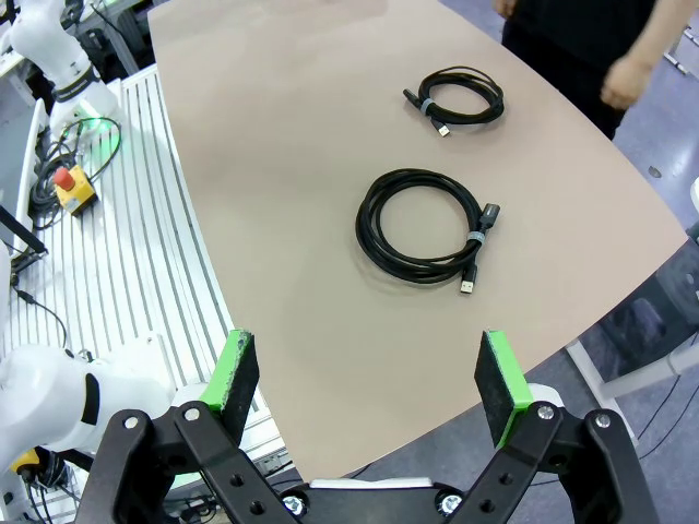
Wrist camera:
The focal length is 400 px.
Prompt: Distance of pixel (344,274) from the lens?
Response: around 17.2 inches

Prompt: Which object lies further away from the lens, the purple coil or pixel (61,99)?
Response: This photo doesn't show any purple coil.

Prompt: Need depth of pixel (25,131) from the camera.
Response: around 31.0 inches

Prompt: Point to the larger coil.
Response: (366,234)

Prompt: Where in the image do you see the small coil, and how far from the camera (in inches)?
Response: (426,106), 20.2 inches

